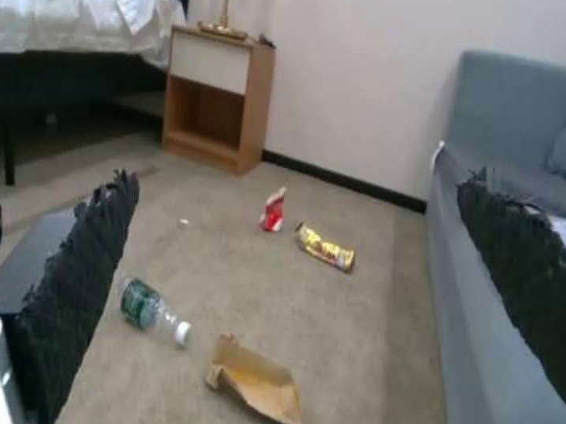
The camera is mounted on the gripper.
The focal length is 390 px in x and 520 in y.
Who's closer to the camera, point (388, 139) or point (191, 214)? point (191, 214)
